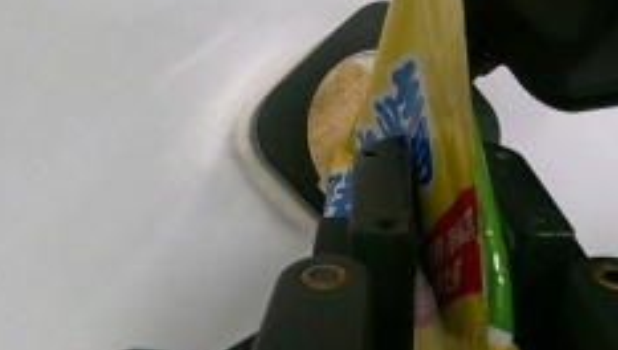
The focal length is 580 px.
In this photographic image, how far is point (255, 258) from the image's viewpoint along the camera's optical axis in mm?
268

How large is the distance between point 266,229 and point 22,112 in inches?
4.33

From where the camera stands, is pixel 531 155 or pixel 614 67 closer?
pixel 614 67

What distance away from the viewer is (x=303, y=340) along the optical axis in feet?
0.210

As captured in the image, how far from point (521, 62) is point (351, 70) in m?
0.058

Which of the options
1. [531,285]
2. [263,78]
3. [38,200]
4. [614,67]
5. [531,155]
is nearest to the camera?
[531,285]

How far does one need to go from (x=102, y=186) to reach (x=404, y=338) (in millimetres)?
196

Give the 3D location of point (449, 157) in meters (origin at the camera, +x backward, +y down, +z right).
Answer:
(-0.087, -0.003, 0.022)

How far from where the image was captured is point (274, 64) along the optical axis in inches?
10.59

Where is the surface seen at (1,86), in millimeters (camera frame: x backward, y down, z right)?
(-243, -35, -121)

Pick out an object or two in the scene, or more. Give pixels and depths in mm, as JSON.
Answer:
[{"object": "small black container", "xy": [282, 128], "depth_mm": 188}]

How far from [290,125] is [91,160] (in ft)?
0.346

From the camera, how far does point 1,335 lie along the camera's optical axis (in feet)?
0.802

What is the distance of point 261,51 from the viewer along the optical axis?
26.7cm

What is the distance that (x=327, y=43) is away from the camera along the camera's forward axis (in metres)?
0.191

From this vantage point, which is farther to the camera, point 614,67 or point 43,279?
point 43,279

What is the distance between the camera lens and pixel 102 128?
0.827 ft

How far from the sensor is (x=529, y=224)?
0.261ft
